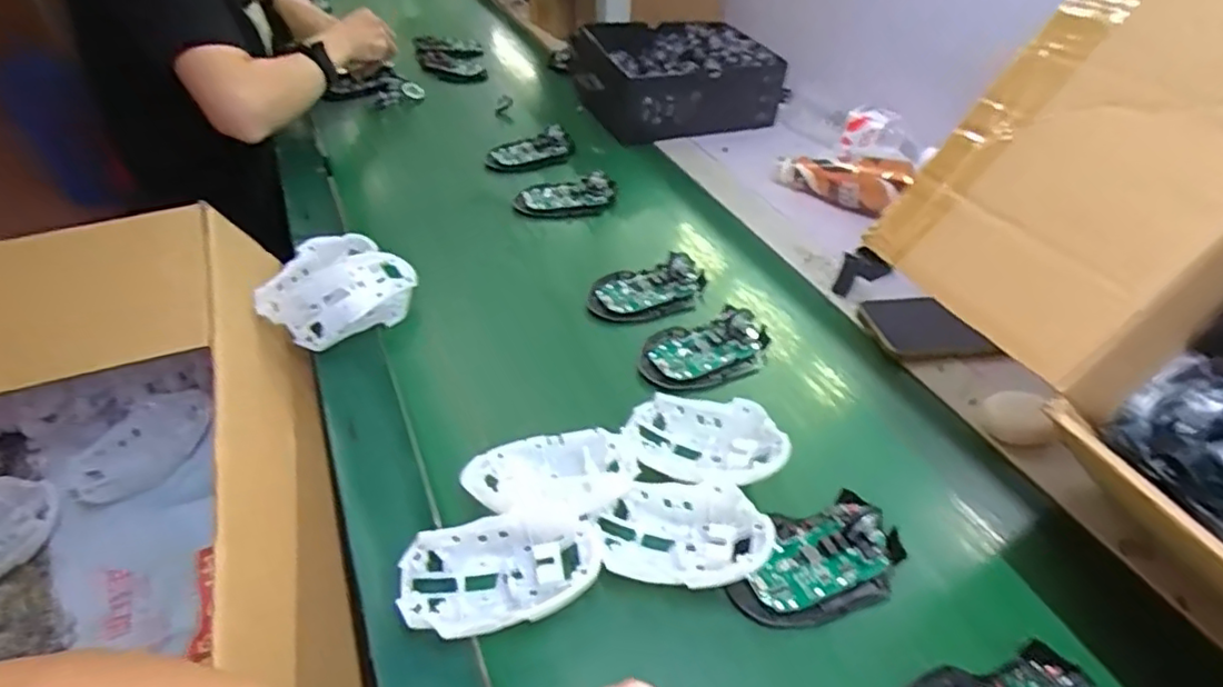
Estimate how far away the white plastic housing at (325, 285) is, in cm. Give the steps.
Opposite edges: (254, 290), (414, 289)
Actual size ≈ 14.5 cm
Size in pixels = √((414 - 254)² + (290 - 289)²) = 160 px
Focal length ≈ 670 px
Depth = focal length · actual size / size in pixels = 670 · 14.5 / 160 = 60.7 cm
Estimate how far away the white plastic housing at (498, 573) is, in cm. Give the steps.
Opposite edges: (395, 603), (602, 555)
Actual size ≈ 12.7 cm
Size in pixels = √((602 - 395)² + (603 - 555)²) = 212 px
Depth = focal length · actual size / size in pixels = 670 · 12.7 / 212 = 40.1 cm
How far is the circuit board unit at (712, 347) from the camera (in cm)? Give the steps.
Opposite edges: (641, 376), (767, 328)
Actual size ≈ 11.4 cm
Size in pixels = √((767 - 641)² + (376 - 328)²) = 135 px
Depth = focal length · actual size / size in pixels = 670 · 11.4 / 135 = 56.6 cm
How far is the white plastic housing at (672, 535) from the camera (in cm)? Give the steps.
Opposite edges: (598, 534), (776, 537)
Actual size ≈ 11.1 cm
Size in pixels = √((776 - 598)² + (537 - 534)²) = 178 px
Depth = focal length · actual size / size in pixels = 670 · 11.1 / 178 = 41.8 cm
